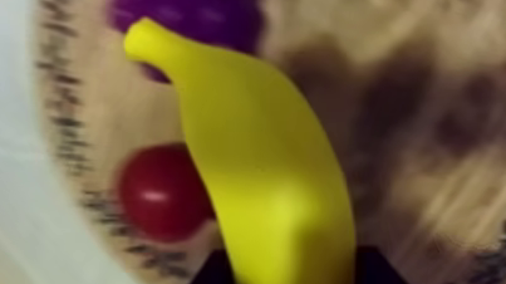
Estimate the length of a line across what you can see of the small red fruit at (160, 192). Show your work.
Physical span ≈ 4.9 cm
Endpoints: (144, 150), (180, 240)
Apparent span = √((180 − 144)² + (240 − 150)²) = 97 px
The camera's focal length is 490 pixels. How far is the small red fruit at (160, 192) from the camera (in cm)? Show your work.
Distance from the camera = focal length × physical span / apparent span = 490 × 4.9 / 97 = 24.8 cm
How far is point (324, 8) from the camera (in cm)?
23.8
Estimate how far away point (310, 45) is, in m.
0.243
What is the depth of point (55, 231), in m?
0.314
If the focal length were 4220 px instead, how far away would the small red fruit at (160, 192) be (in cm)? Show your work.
Distance from the camera = focal length × physical span / apparent span = 4220 × 4.9 / 97 = 213.2 cm
